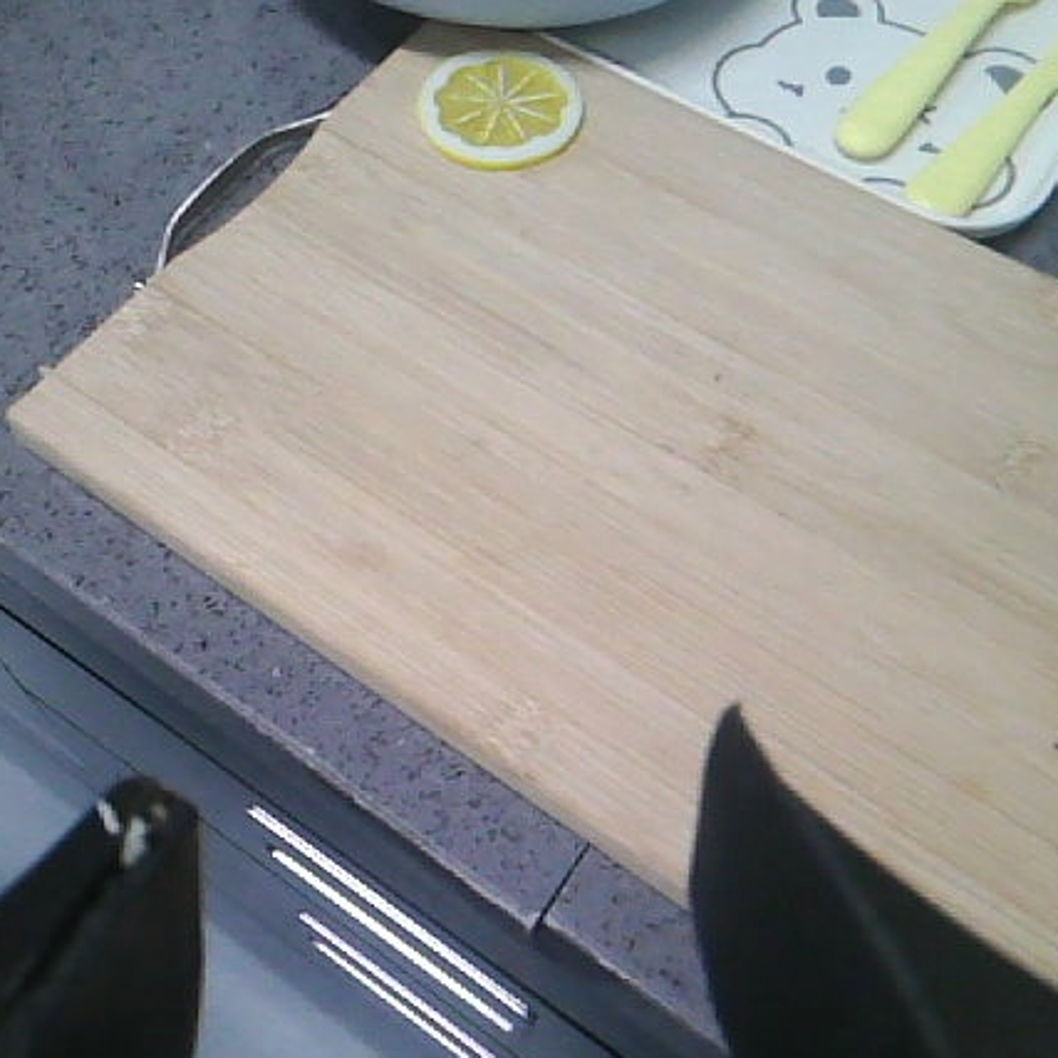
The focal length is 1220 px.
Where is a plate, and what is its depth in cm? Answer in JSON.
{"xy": [501, 1], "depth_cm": 42.9}
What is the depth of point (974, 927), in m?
0.30
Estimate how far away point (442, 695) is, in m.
0.33
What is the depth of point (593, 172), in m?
0.42
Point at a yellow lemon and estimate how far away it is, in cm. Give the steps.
Location: (496, 107)
Edge pixels: (417, 110), (581, 110)
Size in the image = 581 − 417 = 164 px
Real size ≈ 5.8 cm
Distance = focal length × real size ÷ size in the image = 1220 × 5.8 ÷ 164 = 43.1 cm
